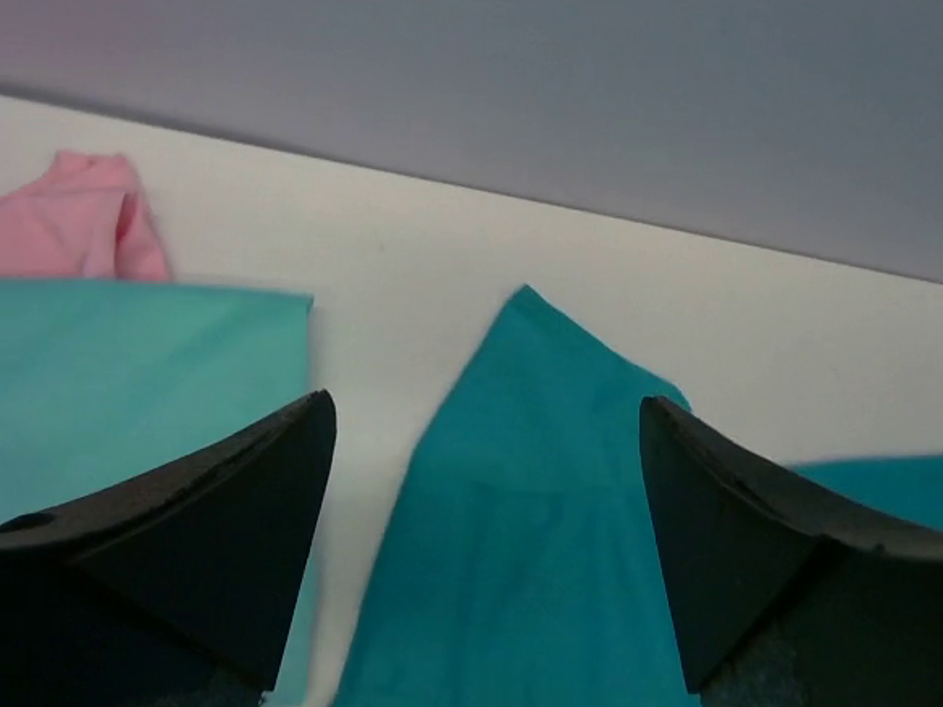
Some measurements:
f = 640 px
**Question:** Looking at the image, does the cloth at <78, 221> sit to the right of the end effector? Return a boolean.
**Answer:** False

**Question:** What is the forward (approach-axis) distance from the jaw tips to the cloth at <78, 221>? No need to be exact.
**Answer:** 7 inches

